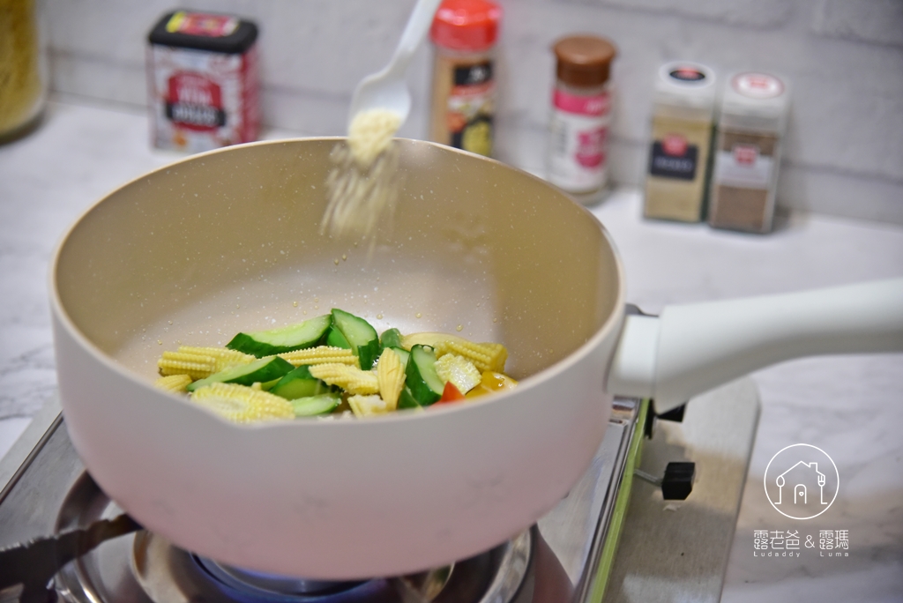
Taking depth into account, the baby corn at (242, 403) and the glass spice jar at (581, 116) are 38.4 cm apart.
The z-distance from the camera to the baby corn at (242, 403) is 64.6 cm.
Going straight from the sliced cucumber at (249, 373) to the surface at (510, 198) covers 14.2 cm.
